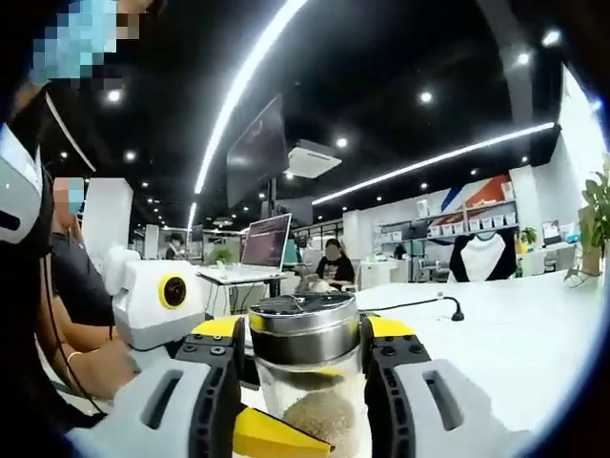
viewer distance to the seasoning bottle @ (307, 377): 7.4 cm
